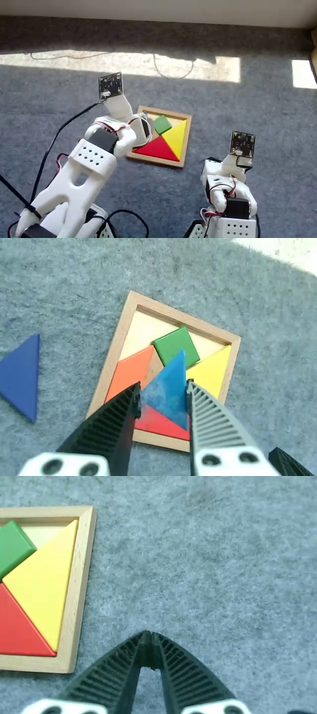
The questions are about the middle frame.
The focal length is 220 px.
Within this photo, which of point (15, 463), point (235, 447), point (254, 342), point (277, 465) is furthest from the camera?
point (254, 342)

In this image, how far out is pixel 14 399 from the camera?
158 millimetres

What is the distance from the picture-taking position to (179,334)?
20.2 centimetres

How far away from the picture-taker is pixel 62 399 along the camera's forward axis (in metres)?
0.176

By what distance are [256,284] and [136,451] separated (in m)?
0.212

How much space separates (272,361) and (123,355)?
16.5 cm

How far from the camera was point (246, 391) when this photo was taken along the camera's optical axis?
23.4 centimetres

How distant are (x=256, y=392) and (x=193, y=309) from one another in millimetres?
110

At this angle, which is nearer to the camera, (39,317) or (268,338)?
(39,317)

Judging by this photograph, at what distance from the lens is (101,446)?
0.276ft

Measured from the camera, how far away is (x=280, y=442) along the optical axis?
24.6 centimetres

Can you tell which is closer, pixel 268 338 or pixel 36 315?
pixel 36 315

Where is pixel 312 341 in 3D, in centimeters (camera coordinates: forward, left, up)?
(26.9, -18.4, 1.9)

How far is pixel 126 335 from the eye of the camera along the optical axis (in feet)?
0.621

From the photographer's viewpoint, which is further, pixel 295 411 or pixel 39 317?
pixel 295 411

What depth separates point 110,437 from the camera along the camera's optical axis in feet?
0.293

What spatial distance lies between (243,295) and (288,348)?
0.267 feet

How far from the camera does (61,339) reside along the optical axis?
0.584 ft

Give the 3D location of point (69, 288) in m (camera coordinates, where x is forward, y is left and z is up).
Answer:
(0.182, 0.073, 0.056)

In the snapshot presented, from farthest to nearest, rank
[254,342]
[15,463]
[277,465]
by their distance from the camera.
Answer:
[254,342], [277,465], [15,463]

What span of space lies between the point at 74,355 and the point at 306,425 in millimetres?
264

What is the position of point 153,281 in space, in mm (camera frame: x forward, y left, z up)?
(207, 5, 70)

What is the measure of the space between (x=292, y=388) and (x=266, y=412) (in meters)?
0.047
